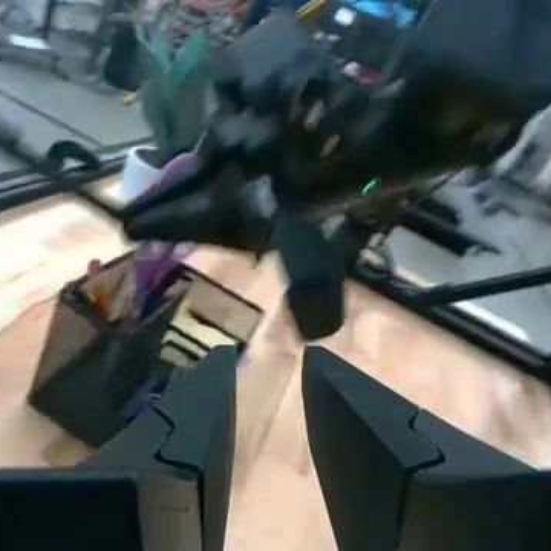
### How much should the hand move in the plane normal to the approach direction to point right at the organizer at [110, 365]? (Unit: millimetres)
88mm to the left, then 112mm down

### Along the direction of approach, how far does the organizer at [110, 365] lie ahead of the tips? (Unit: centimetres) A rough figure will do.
~20cm

